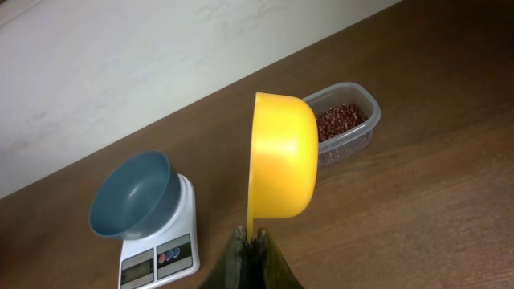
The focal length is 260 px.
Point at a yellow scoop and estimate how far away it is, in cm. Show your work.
Location: (284, 131)
Edges: (249, 166), (316, 170)
Size in pixels = sqrt((316 - 249)**2 + (170 - 166)**2) = 67 px
Real size ~ 2.7 cm
Distance = focal length * real size / size in pixels = 260 * 2.7 / 67 = 10.5 cm
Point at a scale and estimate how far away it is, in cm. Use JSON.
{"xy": [159, 259], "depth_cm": 43.7}
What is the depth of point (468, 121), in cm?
39.8
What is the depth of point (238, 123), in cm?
61.8
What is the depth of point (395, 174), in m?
0.39
